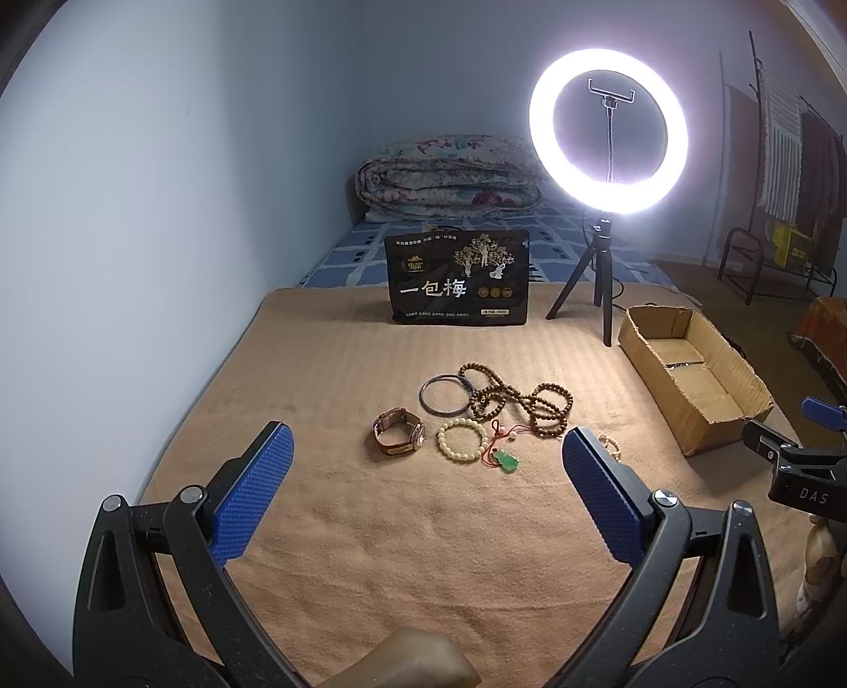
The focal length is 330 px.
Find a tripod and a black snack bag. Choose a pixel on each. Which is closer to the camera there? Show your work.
Tripod: at (603, 250), depth ≈ 46.1 cm
Black snack bag: at (458, 278), depth ≈ 53.6 cm
Compare the depths: 46.1 < 53.6
Closer to the camera: tripod
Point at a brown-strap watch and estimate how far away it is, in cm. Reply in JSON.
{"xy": [398, 432], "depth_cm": 37.3}
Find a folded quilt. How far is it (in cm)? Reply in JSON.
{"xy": [450, 180], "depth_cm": 111.0}
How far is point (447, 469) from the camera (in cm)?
32.4
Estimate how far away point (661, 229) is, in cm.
157.2
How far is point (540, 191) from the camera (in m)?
1.117
